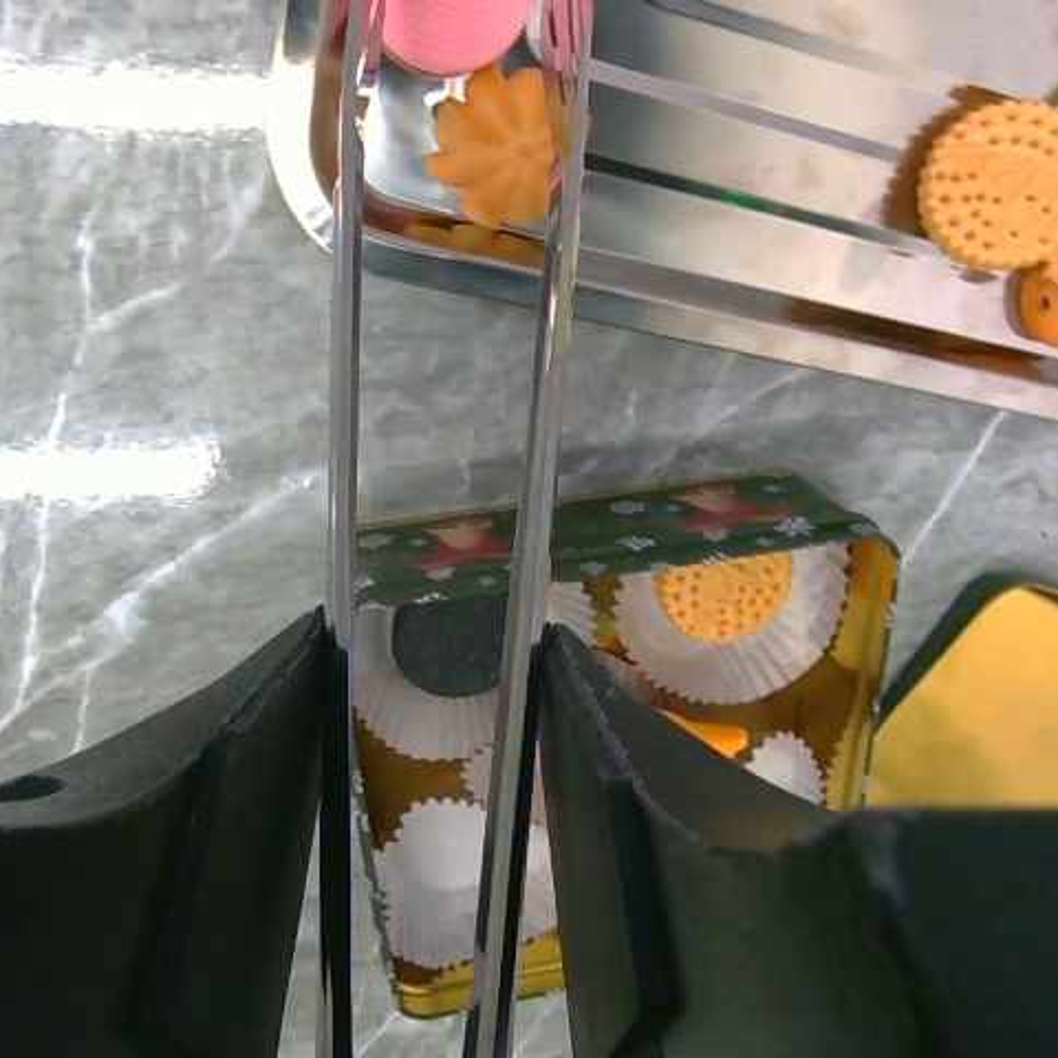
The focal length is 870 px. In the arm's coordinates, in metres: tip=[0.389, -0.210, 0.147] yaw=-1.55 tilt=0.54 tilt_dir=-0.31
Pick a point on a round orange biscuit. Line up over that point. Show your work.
Round orange biscuit: at (1010, 181)
Going straight down, the gripper lands at: (375, 437)
Offset right in the picture ~ 0.184 m
Offset up in the picture ~ 0.077 m
Picture right, in the arm's axes = (cos(yaw), sin(yaw)) = (cos(-1.55), sin(-1.55)) = (0.021, -1.000)
Picture up, in the arm's axes = (-sin(yaw), cos(yaw)) = (1.000, 0.021)
Move = offset right * picture right + offset up * picture up = 0.184 * (0.021, -1.000) + 0.077 * (1.000, 0.021) = (0.081, -0.182) m
New position = tip + move = (0.389, -0.210) + (0.081, -0.182) = (0.470, -0.392) m
Distance to move = sqrt(0.081**2 + (-0.182)**2) = 0.199 m
Lined up before moving (within 0.02 m)? 0.199 >= 0.02, so no
